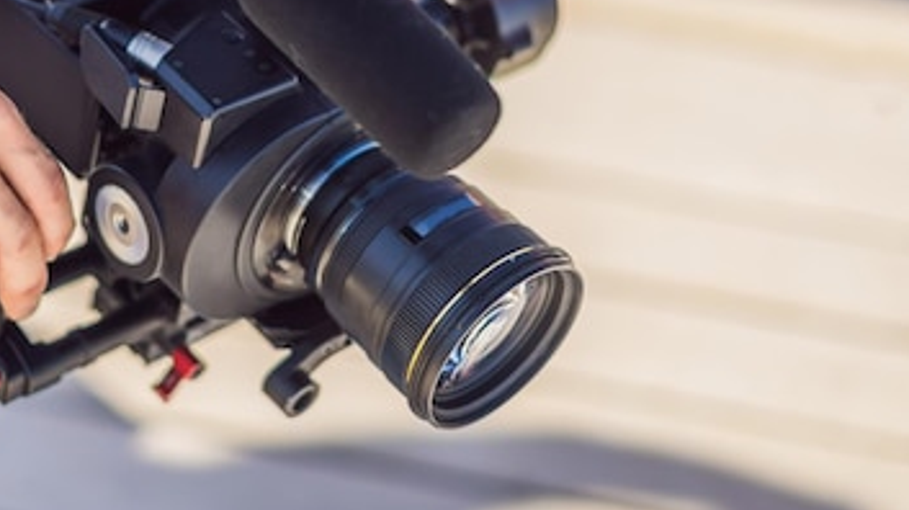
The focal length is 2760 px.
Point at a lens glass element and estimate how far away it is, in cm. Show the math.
Pixel: (482, 343)
Endpoints: (439, 395), (529, 284)
Size in the image = sqrt((529 - 439)**2 + (395 - 284)**2) = 143 px
Real size ~ 5.2 cm
Distance = focal length * real size / size in the image = 2760 * 5.2 / 143 = 100.4 cm
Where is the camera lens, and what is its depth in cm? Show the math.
Pixel: (433, 282)
Endpoints: (310, 181), (539, 369)
Size in the image = sqrt((539 - 310)**2 + (369 - 181)**2) = 296 px
Real size ~ 10.1 cm
Distance = focal length * real size / size in the image = 2760 * 10.1 / 296 = 94.2 cm
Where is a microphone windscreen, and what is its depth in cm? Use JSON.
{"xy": [354, 32], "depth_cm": 81.9}
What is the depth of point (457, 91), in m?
0.808
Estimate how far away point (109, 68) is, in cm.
90.7
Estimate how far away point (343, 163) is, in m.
0.946
